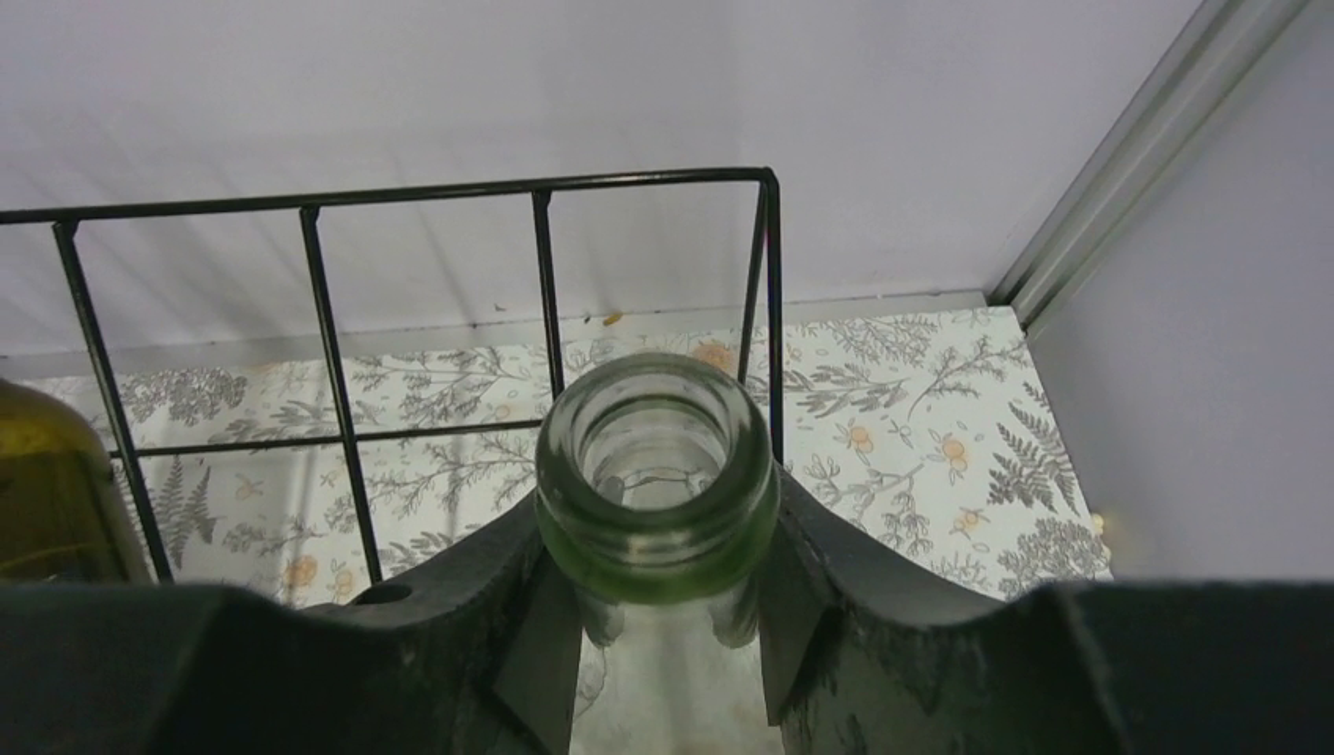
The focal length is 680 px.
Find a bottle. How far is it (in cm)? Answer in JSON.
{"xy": [655, 455], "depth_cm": 11.3}
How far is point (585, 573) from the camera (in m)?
0.091
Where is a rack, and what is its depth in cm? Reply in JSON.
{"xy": [540, 187], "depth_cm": 24.1}
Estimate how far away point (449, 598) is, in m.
0.073
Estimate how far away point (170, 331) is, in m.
0.451
